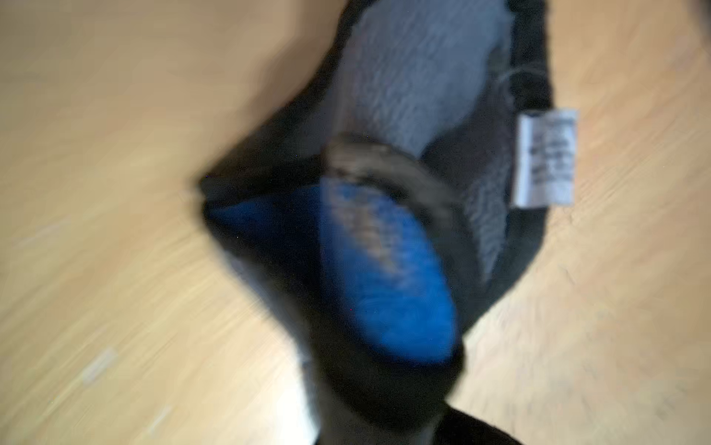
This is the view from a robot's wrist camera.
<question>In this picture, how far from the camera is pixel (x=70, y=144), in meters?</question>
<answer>Looks like 0.124 m.</answer>
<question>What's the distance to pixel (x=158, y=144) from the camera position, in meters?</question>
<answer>About 0.124 m from the camera.</answer>
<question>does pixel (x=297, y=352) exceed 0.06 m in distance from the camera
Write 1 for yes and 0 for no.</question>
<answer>1</answer>
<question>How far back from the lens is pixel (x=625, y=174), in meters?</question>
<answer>The depth is 0.131 m.</answer>
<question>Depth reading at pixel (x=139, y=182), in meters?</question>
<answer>Around 0.127 m.</answer>
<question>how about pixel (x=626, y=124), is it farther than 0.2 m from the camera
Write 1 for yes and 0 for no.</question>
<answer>0</answer>
